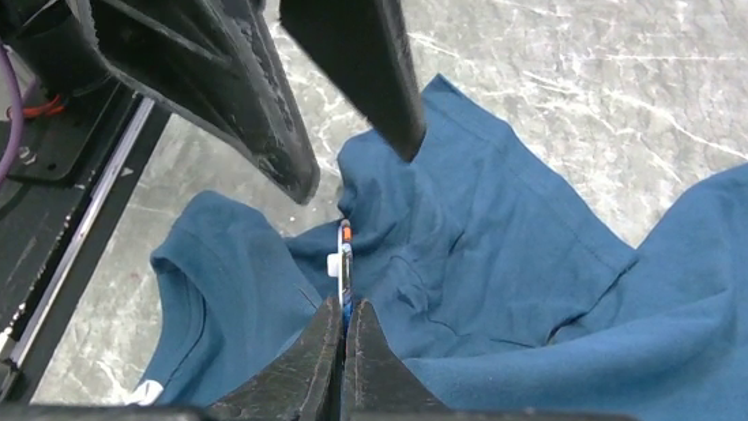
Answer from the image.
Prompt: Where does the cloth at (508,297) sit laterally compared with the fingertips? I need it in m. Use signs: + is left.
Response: -0.082

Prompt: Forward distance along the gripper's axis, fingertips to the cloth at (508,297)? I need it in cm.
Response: 8.5

